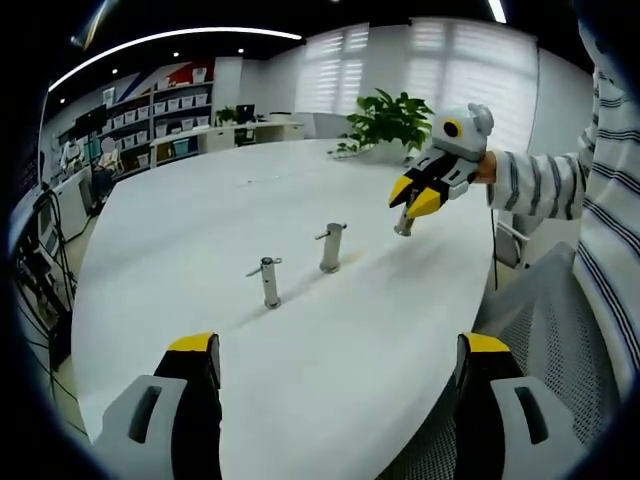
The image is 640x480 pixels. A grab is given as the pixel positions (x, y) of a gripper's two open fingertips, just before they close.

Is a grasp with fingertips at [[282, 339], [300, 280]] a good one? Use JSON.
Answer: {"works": false, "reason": "misses"}

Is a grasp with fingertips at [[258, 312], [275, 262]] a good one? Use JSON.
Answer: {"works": true}

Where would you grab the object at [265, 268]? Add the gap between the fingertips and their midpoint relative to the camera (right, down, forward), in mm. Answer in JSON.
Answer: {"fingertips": [[251, 281], [287, 288]], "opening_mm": 40, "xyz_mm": [-67, 41, 207]}

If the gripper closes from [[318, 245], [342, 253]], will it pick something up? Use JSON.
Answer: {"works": true}

